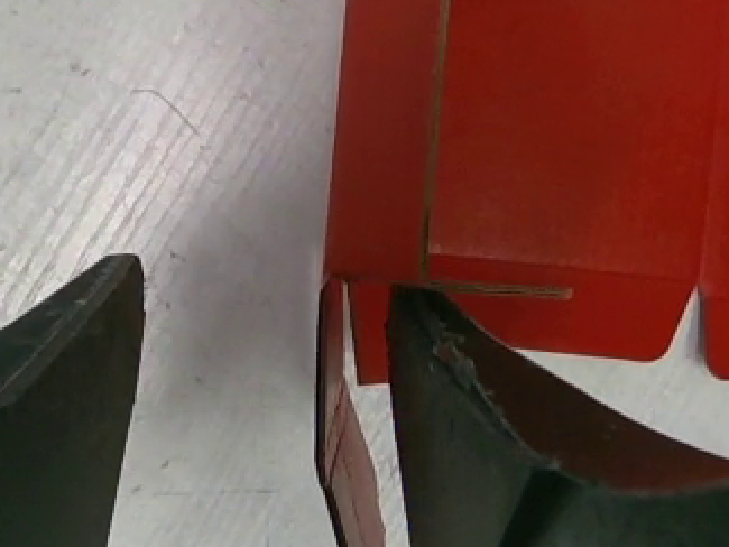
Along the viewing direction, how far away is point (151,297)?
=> 22.5cm
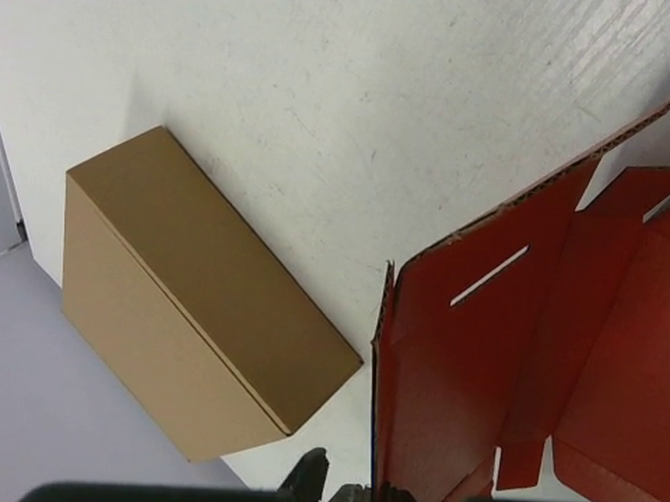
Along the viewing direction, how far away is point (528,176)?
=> 16.8cm
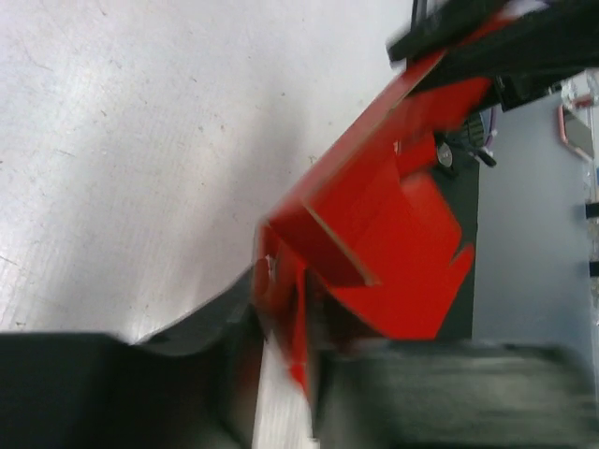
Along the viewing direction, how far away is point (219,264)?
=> 26.4cm
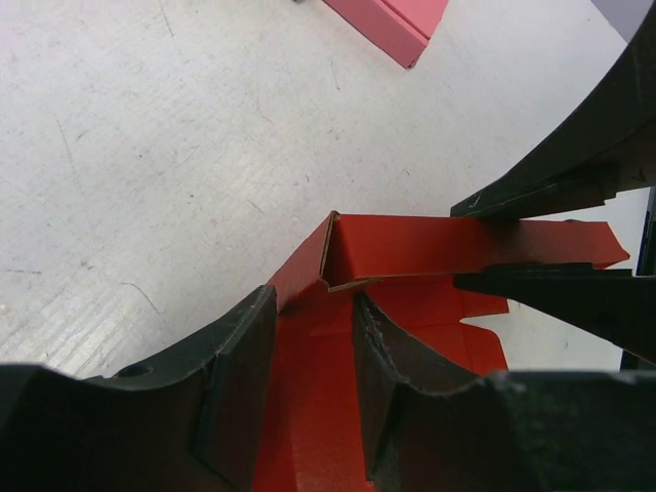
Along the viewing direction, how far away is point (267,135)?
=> 21.9cm
